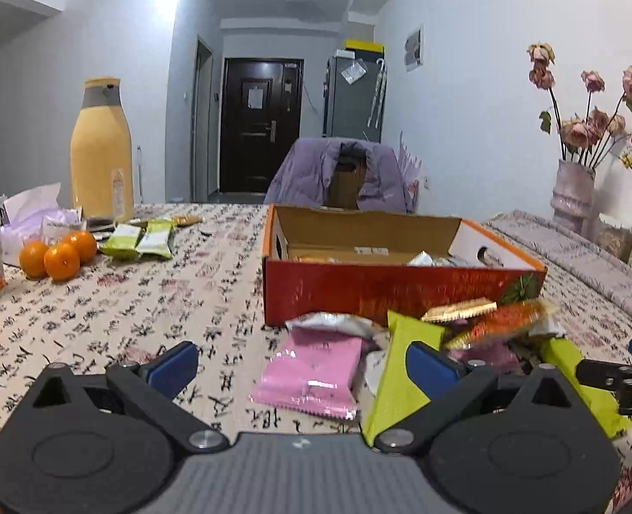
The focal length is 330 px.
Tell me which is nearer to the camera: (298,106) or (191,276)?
(191,276)

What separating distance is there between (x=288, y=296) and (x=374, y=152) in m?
1.17

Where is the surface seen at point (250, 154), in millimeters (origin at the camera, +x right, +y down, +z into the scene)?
(-969, -1532, 4627)

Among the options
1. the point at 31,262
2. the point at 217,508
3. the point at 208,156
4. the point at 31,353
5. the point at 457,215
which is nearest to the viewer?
the point at 217,508

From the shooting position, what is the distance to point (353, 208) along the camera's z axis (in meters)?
1.38

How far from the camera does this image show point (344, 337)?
260 millimetres

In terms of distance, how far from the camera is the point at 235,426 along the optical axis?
0.19 m

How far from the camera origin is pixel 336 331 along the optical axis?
0.25 m

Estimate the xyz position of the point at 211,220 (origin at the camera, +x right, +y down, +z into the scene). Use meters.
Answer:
(-0.210, -0.073, 0.632)

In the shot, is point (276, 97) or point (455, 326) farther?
point (276, 97)

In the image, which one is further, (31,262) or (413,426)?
(31,262)

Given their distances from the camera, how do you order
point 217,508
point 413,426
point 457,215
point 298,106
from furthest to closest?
point 298,106 → point 457,215 → point 413,426 → point 217,508

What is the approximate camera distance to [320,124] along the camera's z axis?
461.6 centimetres

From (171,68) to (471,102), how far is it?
238.7cm

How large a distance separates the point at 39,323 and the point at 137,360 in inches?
5.64

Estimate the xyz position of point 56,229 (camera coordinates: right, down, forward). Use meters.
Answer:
(-0.398, -0.045, 0.384)

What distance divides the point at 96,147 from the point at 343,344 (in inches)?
22.53

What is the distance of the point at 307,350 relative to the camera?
0.795 ft

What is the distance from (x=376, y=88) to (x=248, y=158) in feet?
7.81

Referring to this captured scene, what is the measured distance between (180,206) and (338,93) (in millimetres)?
2670

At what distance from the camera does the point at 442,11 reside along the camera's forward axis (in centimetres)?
155.7

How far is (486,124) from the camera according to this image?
52.34 inches

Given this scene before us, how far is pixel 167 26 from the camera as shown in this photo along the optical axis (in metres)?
2.08
